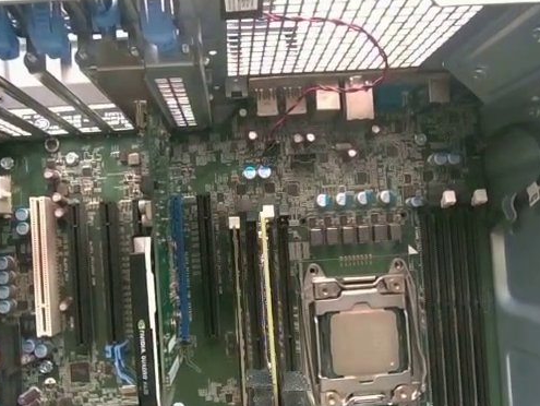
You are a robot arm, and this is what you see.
If I drew a straight line from the surface at x=295, y=303 to the surface at x=361, y=147, how long would it be? Measure in centimeters.
Answer: Looks like 11.1cm.
I'm wondering how far the surface at x=158, y=26 is from the surface at x=349, y=76. Measure in centimeters.
Answer: They're about 13.0cm apart.
How far is the surface at x=96, y=300 located from the surface at x=295, y=341? Measure in centimeters.
Answer: Roughly 13.0cm.
Compare the depth of the surface at x=361, y=147 and the surface at x=158, y=26; which is closer to the camera?
Answer: The nearer one is the surface at x=158, y=26.
Depth estimate for the surface at x=211, y=230, please. Measure in centimeters.
Answer: Looks like 27.3cm.
Report the depth value at the surface at x=96, y=300. Measure in centimeters.
Answer: 26.7cm, roughly.
Tell me how far into the scene the surface at x=295, y=303 sits, measured from the camera. Measure in centimeters.
Answer: Around 27.8cm.
Tell me the distance between the camera and the surface at x=295, y=341. Measure in centimeters.
Answer: The camera is 27.5cm from the surface at x=295, y=341.
